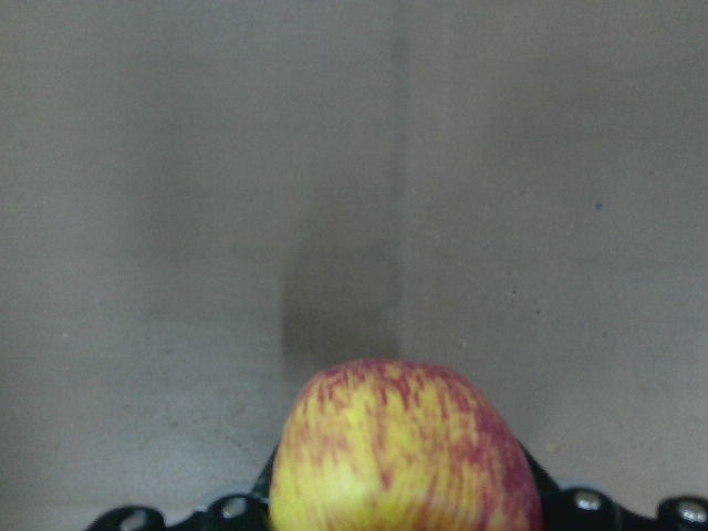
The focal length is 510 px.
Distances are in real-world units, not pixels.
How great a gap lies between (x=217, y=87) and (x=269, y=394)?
93 mm

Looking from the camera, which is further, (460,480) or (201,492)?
(201,492)

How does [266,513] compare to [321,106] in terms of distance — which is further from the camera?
[321,106]

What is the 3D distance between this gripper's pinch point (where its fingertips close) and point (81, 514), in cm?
10.1

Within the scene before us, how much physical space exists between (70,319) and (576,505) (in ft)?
0.481

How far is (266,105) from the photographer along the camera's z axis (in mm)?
150

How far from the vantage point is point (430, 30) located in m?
0.148

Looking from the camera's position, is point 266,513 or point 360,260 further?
point 360,260

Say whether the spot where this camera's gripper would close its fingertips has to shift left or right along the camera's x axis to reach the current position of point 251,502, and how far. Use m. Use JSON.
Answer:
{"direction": "left", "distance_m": 0.034}

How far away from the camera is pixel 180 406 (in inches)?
6.20

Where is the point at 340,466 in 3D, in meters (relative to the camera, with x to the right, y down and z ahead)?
(-0.004, 0.041, 0.102)

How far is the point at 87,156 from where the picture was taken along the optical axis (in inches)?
5.99

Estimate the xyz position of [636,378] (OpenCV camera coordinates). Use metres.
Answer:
(0.084, 0.035, 0.155)

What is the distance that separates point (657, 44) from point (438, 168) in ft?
0.238

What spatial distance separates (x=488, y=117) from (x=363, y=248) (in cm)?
5.3

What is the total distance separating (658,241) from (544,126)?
0.048m

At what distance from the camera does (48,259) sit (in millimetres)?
155

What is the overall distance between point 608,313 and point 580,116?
59 millimetres

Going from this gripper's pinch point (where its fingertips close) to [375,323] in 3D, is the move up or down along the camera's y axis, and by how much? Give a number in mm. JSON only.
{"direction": "up", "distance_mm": 41}

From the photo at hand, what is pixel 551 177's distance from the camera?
0.495 ft

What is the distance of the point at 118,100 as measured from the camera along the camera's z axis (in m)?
0.151

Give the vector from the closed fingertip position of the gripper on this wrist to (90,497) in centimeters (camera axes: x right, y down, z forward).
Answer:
(-9.6, 1.4, 0.1)

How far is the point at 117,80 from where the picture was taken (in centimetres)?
15.0

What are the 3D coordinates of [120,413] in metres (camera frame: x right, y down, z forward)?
(-0.074, 0.047, 0.158)

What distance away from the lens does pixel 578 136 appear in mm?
150
